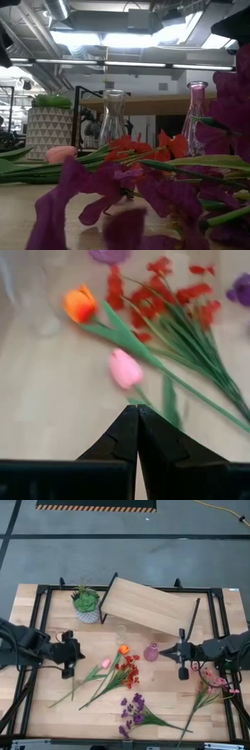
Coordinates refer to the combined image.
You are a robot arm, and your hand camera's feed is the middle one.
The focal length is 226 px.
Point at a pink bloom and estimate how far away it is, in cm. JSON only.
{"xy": [125, 368], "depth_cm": 24.4}
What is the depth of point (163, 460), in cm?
6.2
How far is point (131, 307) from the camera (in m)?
0.29
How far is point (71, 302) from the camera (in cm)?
28.3
